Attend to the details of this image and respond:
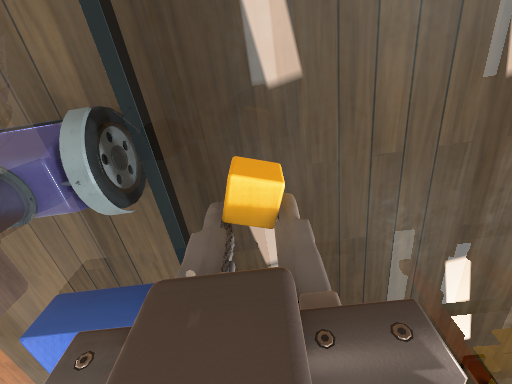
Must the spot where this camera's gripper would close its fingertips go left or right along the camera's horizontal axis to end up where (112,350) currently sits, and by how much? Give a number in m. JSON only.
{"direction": "left", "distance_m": 0.036}

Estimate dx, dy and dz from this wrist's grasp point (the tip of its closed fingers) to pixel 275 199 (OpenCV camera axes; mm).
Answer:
(11, -12, -32)

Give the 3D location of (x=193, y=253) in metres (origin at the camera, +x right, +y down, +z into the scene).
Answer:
(-0.027, 0.027, 0.112)

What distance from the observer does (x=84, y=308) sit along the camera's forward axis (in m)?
0.27

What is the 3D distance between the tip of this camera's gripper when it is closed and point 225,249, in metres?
0.03

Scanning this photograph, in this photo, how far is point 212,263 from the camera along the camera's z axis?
0.347 ft

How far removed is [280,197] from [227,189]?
2.6cm

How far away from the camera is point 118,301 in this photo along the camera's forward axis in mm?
273

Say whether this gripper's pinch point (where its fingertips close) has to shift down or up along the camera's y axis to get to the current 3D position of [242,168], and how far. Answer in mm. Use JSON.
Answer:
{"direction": "up", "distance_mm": 27}

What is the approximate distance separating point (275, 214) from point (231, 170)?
0.103 ft

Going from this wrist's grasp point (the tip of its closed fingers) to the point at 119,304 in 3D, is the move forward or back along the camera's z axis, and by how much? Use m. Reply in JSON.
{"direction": "forward", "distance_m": 0.112}

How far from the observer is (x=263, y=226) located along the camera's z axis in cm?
13.3

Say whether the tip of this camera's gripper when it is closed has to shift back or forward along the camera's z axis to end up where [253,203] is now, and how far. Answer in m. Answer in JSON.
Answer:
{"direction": "back", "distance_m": 0.031}

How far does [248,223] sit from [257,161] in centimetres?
3.5

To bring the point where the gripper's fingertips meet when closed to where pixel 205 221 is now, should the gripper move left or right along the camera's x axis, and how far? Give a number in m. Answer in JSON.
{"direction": "left", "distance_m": 0.026}

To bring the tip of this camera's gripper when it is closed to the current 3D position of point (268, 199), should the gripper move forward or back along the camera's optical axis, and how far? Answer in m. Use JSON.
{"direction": "back", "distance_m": 0.032}

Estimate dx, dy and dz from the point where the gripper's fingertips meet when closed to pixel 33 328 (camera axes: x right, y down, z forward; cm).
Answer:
(-22.3, 12.2, 10.1)

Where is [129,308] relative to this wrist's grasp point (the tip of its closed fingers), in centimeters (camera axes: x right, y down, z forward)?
(-12.8, 10.4, 10.5)

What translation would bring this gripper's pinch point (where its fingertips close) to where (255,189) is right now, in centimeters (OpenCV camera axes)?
(0.1, -1.7, -3.4)

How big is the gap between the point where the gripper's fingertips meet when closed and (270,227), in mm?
26
